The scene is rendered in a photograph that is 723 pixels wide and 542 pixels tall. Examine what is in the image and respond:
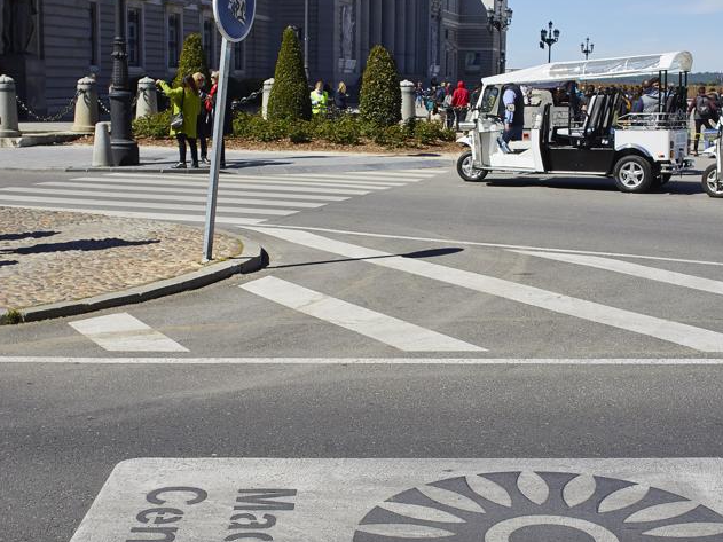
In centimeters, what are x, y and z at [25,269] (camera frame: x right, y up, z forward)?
(-308, 1, 1104)

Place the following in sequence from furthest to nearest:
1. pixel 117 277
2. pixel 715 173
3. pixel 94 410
pixel 715 173
pixel 117 277
pixel 94 410

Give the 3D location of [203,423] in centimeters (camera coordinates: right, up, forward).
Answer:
(-83, -80, 628)

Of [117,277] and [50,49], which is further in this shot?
[50,49]

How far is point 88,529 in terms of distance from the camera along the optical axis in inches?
186

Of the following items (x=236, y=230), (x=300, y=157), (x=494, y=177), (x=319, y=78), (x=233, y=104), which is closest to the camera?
(x=236, y=230)

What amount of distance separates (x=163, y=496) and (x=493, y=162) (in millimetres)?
17829

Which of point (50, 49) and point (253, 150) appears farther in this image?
point (50, 49)

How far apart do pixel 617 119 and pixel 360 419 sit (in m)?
16.0

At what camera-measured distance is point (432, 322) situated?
9.24 m

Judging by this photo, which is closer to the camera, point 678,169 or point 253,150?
point 678,169

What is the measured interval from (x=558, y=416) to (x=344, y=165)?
2022 centimetres

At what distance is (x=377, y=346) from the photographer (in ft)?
27.4

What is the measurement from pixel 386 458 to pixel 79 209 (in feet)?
40.2

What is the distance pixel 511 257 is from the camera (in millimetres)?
12863

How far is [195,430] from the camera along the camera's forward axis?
6.15 m

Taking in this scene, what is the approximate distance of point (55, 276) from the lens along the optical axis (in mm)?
10652

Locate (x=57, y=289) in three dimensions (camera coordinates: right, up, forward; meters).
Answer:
(-2.54, -0.16, 10.03)

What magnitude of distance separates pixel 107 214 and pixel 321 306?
21.4 feet

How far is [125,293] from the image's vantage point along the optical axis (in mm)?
9925

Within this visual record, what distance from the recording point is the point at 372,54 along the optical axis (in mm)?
35382

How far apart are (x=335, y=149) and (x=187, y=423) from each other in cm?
2570

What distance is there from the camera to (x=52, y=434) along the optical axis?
608cm
